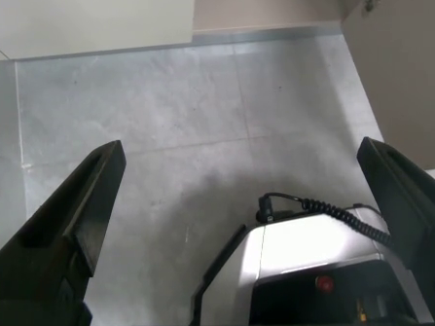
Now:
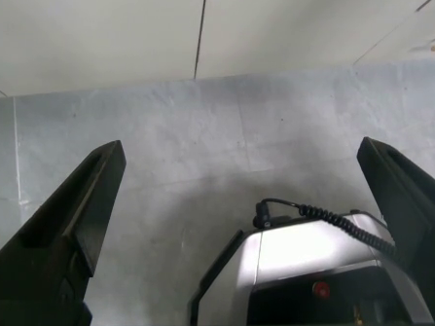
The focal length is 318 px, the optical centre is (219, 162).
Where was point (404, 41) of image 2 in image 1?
hidden
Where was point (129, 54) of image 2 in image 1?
[128, 11]
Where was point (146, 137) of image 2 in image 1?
[146, 104]
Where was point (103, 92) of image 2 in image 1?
[103, 60]
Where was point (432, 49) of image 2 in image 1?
hidden
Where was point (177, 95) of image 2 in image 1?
[176, 63]
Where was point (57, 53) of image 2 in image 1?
[57, 7]
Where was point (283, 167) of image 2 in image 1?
[281, 133]
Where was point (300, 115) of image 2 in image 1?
[298, 82]
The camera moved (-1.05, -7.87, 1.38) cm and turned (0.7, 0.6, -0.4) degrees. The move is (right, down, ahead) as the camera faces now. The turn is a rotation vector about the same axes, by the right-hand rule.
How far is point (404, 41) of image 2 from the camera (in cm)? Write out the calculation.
In image 1: hidden, so can't triangulate
Depth by eye ~ 74.7 cm
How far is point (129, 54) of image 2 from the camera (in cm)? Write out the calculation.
In image 1: (128, 11)
Lens distortion: small
Without the rotation = (128, 11) rotated by (-0.7, -0.6, 0.4) degrees = (126, 15)
Disparity in y = 15 - 54 = -39 px
Pixels from centre = 15 - 162 = -147 px
Depth = (focal length * move down - pixels from centre * move ahead) / disparity = (318 * (-7.87) - (-147) * 1.38) / (-39) = (-2502.66 - (-202.86)) / (-39) = -2299.8 / (-39) = 59.0 cm
